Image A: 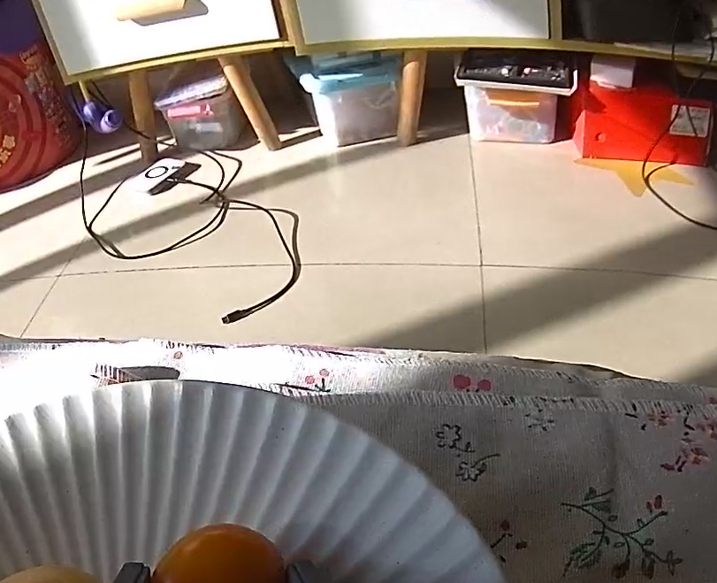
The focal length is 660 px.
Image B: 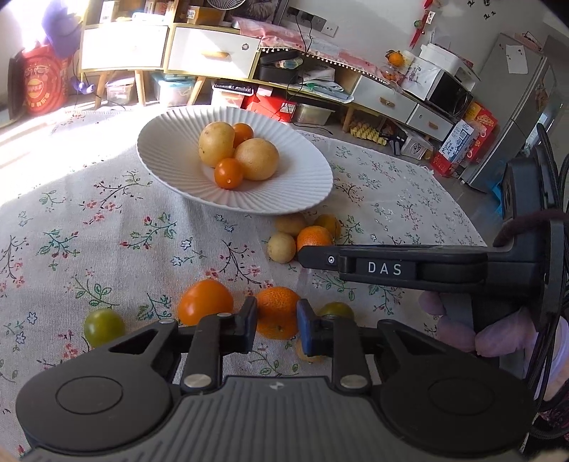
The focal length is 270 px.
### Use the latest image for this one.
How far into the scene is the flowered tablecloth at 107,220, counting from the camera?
Relative to the camera, the flowered tablecloth at 107,220 sits at a depth of 0.188 metres.

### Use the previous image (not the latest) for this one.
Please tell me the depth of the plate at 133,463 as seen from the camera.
From the lens, the plate at 133,463 is about 0.178 metres away.

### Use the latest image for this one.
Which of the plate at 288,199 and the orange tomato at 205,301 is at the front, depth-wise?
Of the plate at 288,199 and the orange tomato at 205,301, the camera is closer to the orange tomato.

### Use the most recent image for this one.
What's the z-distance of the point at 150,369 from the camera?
The point at 150,369 lies at roughly 0.061 metres from the camera.

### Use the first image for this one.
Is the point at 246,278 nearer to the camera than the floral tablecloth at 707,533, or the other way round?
In the depth comparison of the floral tablecloth at 707,533 and the point at 246,278, the closer one is the floral tablecloth at 707,533.

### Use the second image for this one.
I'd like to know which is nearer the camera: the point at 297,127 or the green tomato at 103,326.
Between the point at 297,127 and the green tomato at 103,326, the lens is nearest to the green tomato at 103,326.

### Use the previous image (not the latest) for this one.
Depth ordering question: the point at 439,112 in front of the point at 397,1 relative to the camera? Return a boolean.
false

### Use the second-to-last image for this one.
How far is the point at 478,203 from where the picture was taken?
The range from the camera to the point at 478,203 is 0.904 metres.

